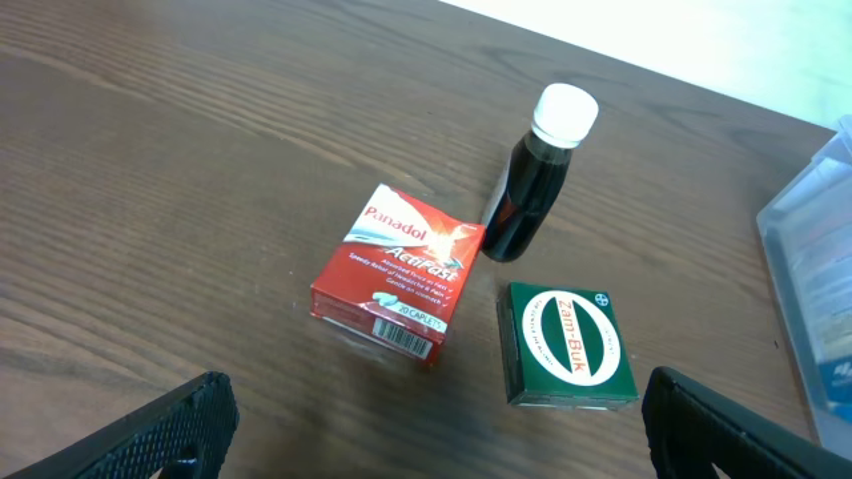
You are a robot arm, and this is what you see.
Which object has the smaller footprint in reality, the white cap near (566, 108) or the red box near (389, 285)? the white cap
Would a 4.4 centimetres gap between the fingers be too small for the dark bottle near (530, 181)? no
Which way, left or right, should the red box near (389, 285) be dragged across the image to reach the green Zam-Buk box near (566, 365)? right
